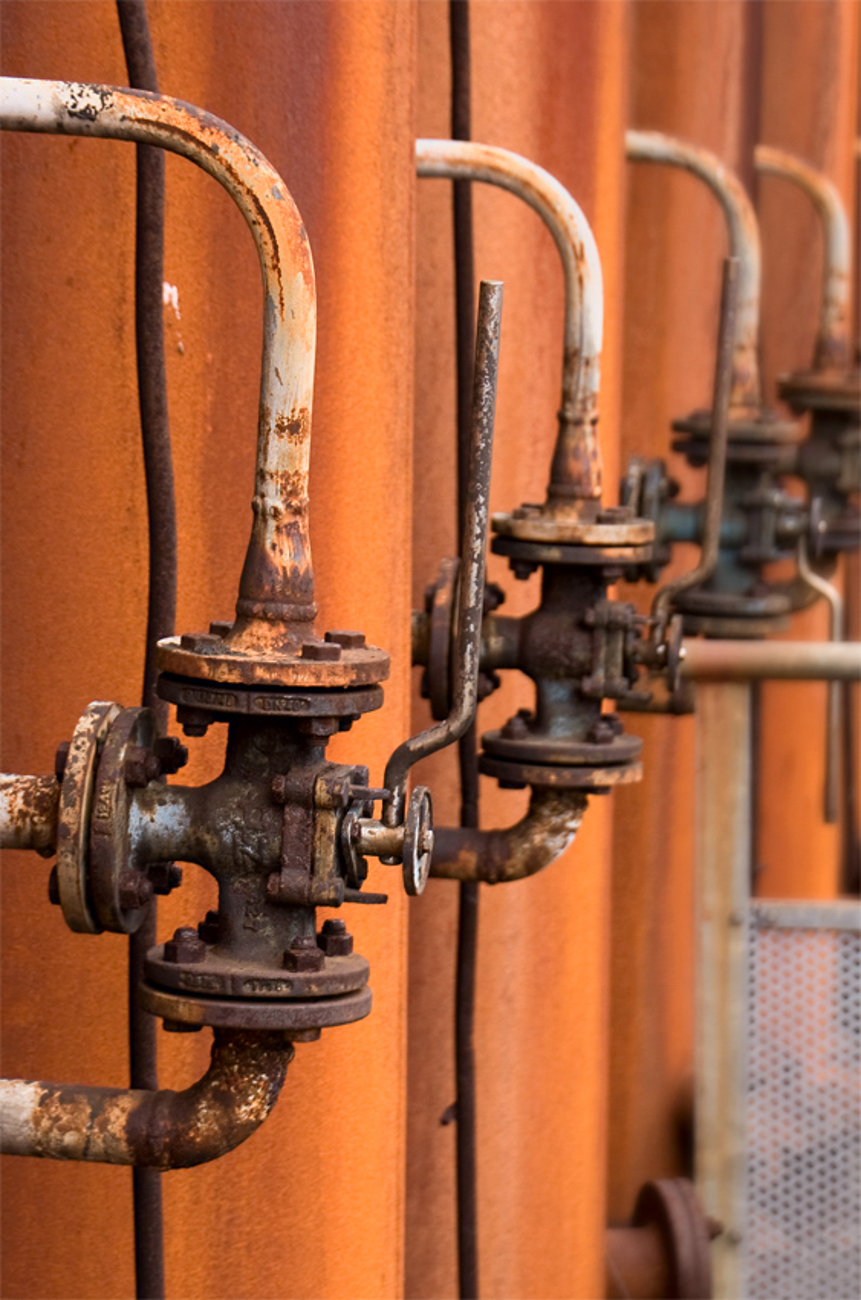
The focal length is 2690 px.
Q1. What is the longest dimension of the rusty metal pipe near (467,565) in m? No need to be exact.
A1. 0.4 metres.

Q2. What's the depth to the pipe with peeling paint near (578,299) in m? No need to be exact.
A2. 2.5 metres.

